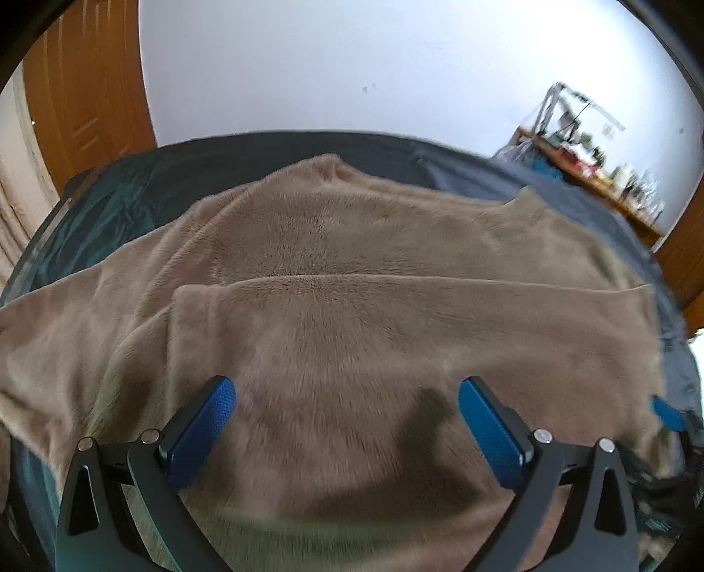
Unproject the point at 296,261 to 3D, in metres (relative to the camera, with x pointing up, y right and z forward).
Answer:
(0.023, -0.033, 0.171)

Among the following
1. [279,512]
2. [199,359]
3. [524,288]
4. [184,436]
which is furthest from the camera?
[524,288]

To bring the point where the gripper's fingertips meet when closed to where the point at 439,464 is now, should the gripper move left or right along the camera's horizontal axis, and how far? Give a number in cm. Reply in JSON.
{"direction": "right", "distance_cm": 4.3}

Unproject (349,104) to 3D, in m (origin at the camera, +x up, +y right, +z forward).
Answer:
(1.013, 0.009, 1.154)

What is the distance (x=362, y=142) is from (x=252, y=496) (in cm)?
39.8

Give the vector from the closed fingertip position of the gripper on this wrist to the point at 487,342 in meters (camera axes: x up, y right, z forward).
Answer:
(0.009, 0.081, 0.009)

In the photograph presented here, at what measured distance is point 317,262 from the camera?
17.2cm

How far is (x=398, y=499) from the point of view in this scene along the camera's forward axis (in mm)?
94

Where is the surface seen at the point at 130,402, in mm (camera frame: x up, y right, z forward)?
(-58, -118, 103)

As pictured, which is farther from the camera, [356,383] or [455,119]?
[455,119]

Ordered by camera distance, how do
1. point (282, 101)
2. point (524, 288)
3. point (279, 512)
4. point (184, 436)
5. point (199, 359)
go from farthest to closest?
point (282, 101) > point (524, 288) > point (199, 359) > point (279, 512) > point (184, 436)

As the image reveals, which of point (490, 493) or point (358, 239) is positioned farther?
point (358, 239)

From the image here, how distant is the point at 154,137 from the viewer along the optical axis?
1.051 meters

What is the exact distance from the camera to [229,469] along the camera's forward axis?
9.4cm

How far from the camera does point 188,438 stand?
67 mm

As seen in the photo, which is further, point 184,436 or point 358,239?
point 358,239

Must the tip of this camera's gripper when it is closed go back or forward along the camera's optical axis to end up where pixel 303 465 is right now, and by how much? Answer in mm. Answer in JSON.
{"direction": "back", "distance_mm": 29}

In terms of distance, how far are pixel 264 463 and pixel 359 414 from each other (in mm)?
50

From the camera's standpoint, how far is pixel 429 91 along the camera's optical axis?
1083 millimetres

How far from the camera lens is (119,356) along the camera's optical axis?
10.8 cm

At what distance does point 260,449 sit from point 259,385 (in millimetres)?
31

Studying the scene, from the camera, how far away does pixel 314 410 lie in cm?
11.6

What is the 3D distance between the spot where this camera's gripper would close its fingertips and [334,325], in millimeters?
23

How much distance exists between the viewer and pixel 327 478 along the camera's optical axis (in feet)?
0.326

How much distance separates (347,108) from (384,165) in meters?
1.208

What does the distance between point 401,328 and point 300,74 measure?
4.720 ft

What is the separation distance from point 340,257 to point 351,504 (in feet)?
0.471
